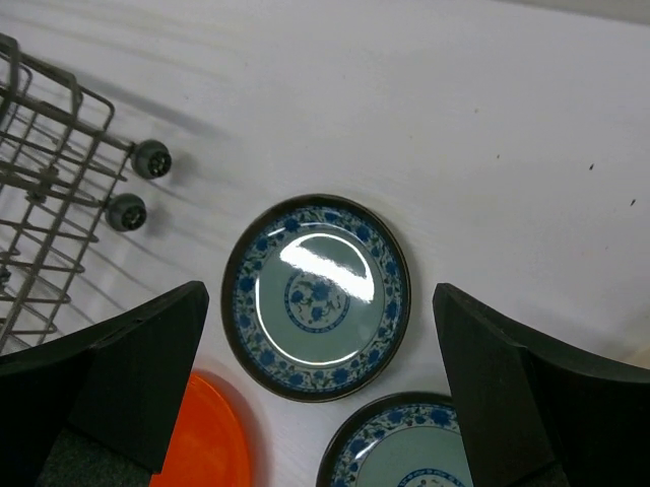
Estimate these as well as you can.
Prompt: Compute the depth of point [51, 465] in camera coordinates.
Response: 7.1 centimetres.

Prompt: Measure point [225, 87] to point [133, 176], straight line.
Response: 12.8 centimetres.

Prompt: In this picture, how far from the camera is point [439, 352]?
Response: 26.9 centimetres.

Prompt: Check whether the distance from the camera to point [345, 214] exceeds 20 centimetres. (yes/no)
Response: Yes.

